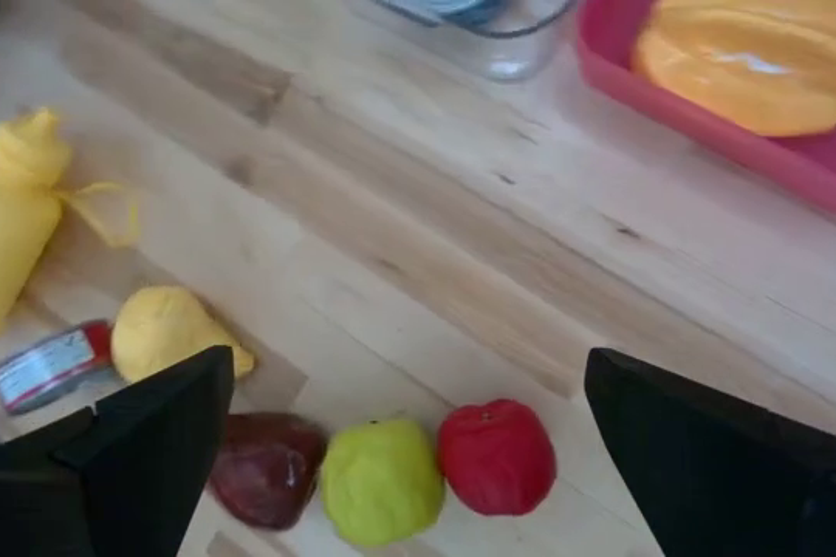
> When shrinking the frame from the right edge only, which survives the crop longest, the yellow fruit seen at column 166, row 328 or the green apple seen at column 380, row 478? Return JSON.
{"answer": "the yellow fruit"}
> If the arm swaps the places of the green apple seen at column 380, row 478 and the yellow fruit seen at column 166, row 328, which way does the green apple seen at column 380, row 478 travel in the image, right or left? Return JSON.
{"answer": "left"}
